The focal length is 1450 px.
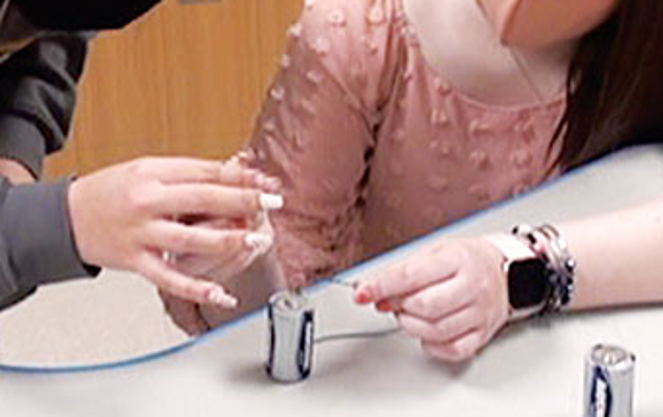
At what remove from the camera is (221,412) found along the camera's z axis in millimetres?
1024

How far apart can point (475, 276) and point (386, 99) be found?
0.33 m

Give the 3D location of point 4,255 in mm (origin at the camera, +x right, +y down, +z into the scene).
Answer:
(-230, 33, 1009)

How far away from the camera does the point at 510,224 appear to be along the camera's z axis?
1.22 meters

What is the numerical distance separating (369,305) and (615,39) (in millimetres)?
333

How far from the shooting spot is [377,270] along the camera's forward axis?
1142 mm

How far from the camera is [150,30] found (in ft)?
8.27

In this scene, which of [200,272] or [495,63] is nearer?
[200,272]

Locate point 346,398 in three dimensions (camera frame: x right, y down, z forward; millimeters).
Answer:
(10, 134, 1042)

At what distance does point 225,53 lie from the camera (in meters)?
2.58

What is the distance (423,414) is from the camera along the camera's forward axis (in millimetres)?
1032

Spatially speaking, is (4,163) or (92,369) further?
(4,163)

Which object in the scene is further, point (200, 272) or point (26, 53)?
point (26, 53)

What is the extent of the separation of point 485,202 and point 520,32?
199mm

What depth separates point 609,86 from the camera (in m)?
1.30

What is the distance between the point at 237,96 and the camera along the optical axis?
2.63 metres

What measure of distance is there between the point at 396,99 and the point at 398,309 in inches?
13.4

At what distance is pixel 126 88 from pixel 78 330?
0.48 m

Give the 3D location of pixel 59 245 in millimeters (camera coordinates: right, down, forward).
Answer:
(-191, 26, 1009)

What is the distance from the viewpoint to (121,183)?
994 mm

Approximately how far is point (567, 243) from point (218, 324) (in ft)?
1.02
